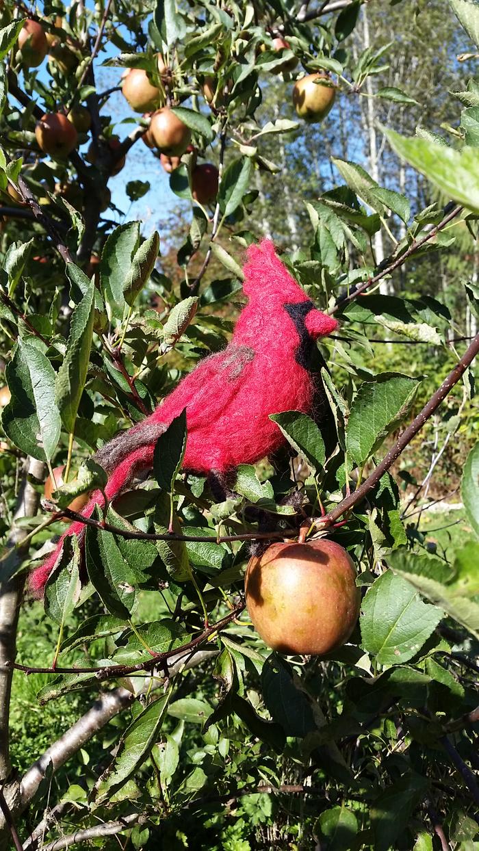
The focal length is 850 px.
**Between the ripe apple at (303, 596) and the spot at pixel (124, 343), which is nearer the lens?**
The ripe apple at (303, 596).

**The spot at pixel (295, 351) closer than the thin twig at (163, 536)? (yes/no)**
No.

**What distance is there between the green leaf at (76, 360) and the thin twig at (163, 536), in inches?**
5.2 inches.

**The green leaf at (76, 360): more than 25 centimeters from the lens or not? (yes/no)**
Yes.

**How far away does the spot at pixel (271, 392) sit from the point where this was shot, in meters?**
0.643 meters.

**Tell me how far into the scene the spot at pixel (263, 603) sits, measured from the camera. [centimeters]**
56.9 centimeters.

